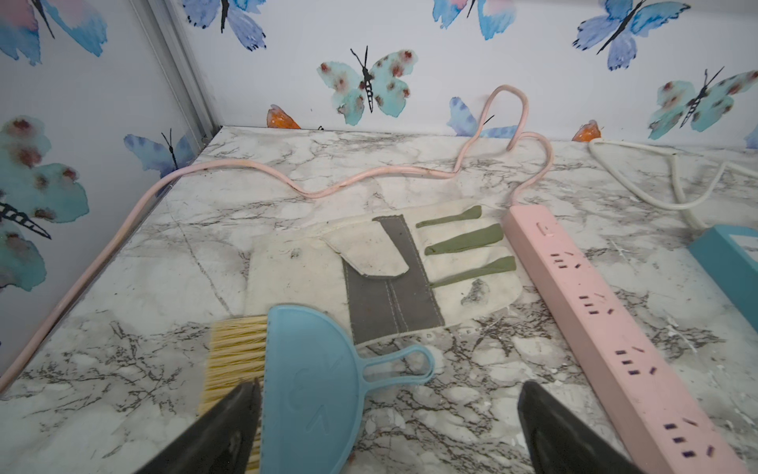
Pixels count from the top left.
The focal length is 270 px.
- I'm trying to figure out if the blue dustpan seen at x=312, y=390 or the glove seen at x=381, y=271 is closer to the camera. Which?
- The blue dustpan.
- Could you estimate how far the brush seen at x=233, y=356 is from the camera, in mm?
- 185 mm.
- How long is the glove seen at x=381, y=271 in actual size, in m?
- 0.244 m.
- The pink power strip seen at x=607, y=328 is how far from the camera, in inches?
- 7.7 in.
